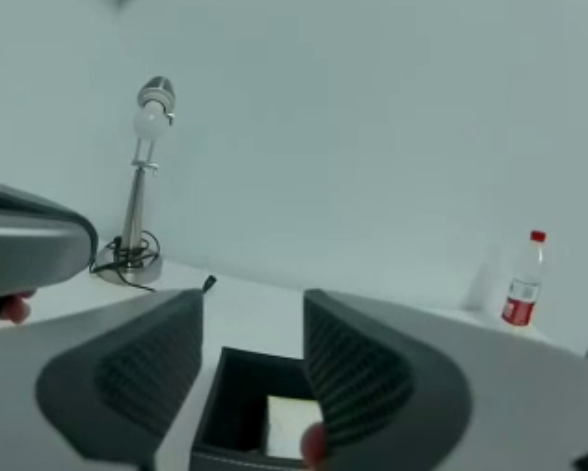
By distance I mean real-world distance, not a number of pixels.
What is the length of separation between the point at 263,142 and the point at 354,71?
268mm

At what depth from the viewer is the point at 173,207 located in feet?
2.202

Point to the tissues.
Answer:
[289,425]

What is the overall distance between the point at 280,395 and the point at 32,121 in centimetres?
73.3

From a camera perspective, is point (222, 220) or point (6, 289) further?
point (222, 220)

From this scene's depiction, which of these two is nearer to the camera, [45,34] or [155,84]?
[155,84]

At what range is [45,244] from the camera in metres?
0.083

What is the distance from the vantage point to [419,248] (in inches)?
25.58

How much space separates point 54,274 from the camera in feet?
0.303

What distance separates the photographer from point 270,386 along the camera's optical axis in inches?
12.30

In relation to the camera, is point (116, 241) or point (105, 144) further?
point (105, 144)

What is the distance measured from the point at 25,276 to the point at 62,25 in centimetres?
76.7

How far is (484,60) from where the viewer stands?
534 millimetres

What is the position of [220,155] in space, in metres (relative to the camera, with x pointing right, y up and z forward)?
(-0.173, 0.186, 0.631)

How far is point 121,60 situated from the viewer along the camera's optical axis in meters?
0.587

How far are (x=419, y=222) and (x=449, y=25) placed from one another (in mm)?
472

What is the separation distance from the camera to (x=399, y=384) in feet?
0.228

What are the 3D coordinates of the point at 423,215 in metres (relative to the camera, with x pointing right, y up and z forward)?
(0.291, 0.036, 0.630)
